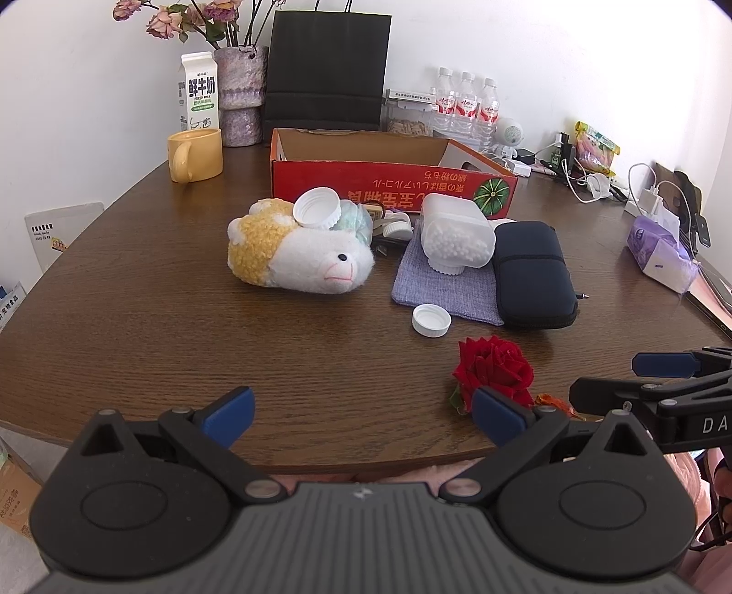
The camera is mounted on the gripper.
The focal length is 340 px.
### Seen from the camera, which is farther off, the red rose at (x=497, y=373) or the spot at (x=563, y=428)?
The red rose at (x=497, y=373)

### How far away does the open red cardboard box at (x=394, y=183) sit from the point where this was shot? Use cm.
38.7 cm

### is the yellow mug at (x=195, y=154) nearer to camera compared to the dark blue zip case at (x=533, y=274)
No

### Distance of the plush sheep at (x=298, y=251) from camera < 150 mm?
No

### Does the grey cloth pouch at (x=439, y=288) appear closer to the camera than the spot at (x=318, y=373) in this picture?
No

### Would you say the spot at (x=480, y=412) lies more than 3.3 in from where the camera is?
Yes

